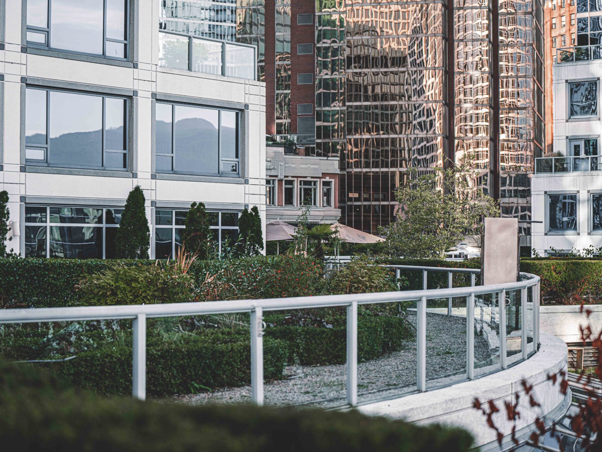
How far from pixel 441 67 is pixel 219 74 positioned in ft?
159

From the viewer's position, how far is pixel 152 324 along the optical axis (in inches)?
208

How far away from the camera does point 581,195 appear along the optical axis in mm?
37256

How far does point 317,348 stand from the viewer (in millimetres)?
6074

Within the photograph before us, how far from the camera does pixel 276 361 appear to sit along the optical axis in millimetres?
5747

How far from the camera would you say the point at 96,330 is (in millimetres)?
5303

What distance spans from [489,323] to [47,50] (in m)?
18.1

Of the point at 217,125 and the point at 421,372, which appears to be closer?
the point at 421,372

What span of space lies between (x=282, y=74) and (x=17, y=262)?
5602cm

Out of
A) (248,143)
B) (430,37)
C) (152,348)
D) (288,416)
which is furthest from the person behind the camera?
(430,37)

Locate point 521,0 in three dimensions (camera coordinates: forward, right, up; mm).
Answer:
(71040, 23254, 23831)

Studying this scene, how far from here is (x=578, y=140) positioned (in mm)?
39815

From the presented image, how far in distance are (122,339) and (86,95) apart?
1857 centimetres

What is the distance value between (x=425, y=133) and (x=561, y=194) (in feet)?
105

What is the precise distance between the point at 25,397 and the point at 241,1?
7461 cm

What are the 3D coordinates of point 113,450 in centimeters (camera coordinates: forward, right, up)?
(213, -59, -71)

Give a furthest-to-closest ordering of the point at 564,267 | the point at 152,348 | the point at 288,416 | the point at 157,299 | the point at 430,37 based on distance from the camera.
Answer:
the point at 430,37, the point at 564,267, the point at 157,299, the point at 152,348, the point at 288,416

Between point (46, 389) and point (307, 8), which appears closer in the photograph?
point (46, 389)

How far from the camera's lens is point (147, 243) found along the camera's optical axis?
22269 mm

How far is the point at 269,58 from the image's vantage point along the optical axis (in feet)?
230

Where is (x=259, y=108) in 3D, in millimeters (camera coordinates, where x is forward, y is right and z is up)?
(25990, -1612, 4530)

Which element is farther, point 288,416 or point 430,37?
point 430,37

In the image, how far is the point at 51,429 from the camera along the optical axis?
220cm
